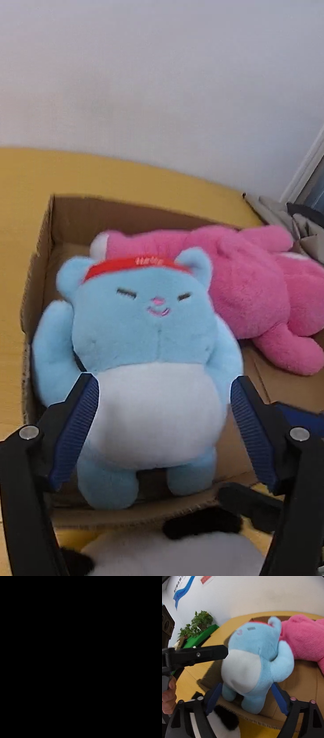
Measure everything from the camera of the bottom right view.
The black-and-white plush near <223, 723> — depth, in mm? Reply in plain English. The distance from the camera to the black-and-white plush near <223, 723> is 78mm.
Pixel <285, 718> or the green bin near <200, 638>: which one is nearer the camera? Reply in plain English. Measured from the camera, the closer of pixel <285, 718> and the green bin near <200, 638> is pixel <285, 718>.
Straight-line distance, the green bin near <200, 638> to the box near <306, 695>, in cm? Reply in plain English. As the crow flies, the green bin near <200, 638> to the box near <306, 695> is 114.3cm.
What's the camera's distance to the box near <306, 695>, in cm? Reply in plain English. The depth of the box near <306, 695> is 11.4cm.
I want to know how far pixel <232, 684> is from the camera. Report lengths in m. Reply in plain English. The z-distance from the camera to pixel <232, 684> is 0.134m.
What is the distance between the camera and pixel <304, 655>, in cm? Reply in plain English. In camera coordinates, pixel <304, 655> has a depth of 14.0cm.
